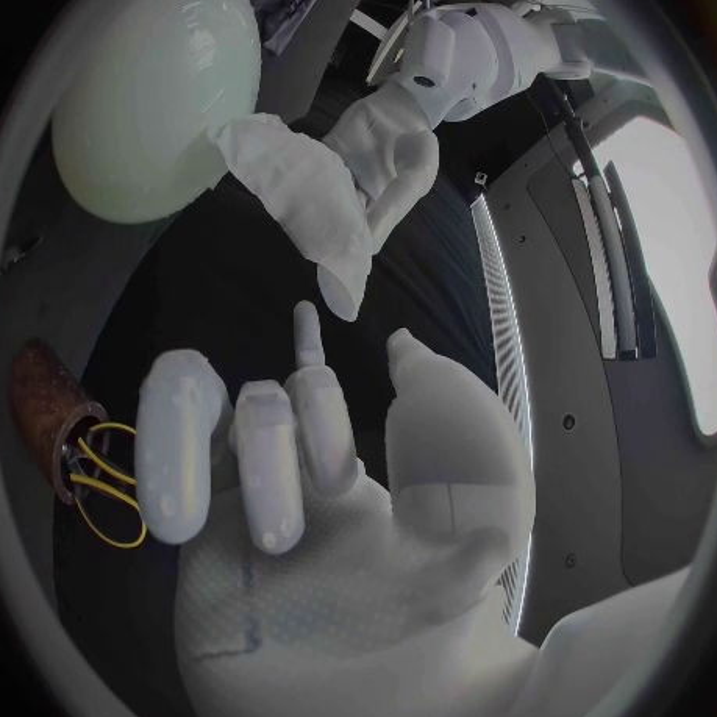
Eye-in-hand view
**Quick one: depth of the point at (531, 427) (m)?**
1.105 m

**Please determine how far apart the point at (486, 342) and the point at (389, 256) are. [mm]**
1029 mm

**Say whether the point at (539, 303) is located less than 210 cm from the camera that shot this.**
yes

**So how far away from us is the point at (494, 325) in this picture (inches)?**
62.4 in

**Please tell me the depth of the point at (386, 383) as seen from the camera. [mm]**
773 mm

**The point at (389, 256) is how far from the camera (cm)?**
98.1 cm

